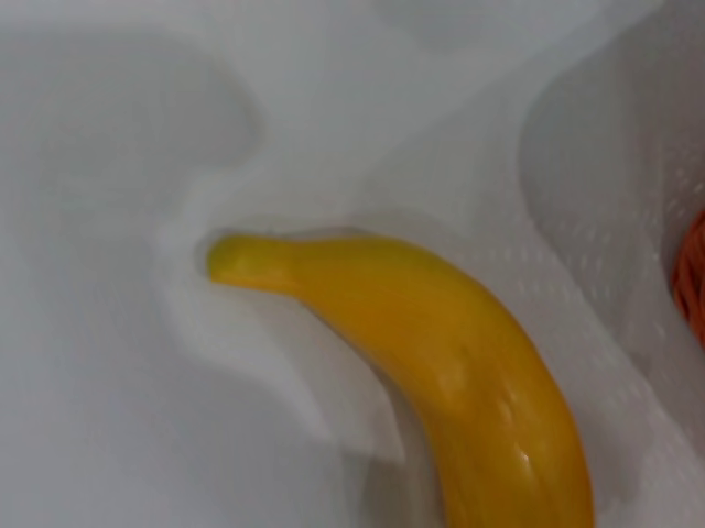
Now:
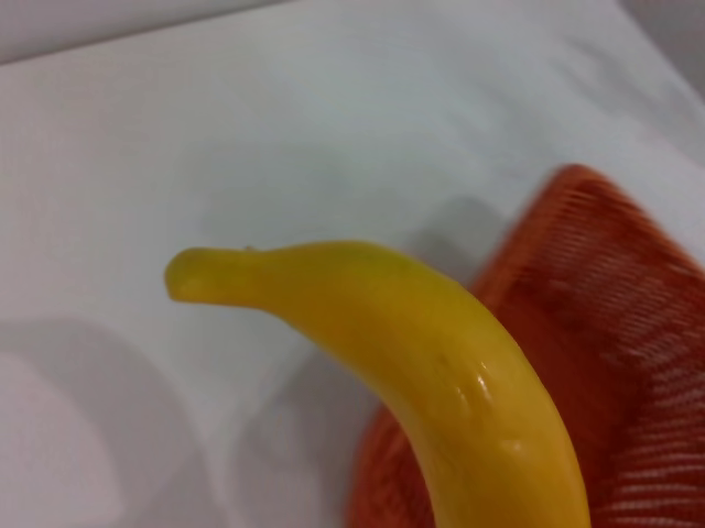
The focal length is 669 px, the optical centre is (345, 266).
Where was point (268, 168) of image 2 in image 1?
out of view
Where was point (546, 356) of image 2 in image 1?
out of view
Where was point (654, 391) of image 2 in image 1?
out of view
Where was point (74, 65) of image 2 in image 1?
out of view
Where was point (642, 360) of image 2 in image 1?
out of view
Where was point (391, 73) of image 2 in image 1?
out of view
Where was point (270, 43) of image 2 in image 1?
out of view
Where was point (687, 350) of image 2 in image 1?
out of view
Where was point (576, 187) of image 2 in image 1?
out of view
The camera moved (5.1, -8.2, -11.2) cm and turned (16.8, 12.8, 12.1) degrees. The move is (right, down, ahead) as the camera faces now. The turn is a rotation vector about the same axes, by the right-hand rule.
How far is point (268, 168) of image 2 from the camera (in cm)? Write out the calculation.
Same point in image 1: out of view, so can't triangulate
Depth ≈ 42.8 cm
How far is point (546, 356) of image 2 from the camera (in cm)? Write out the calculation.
Same point in image 1: out of view, so can't triangulate
Depth ≈ 47.0 cm
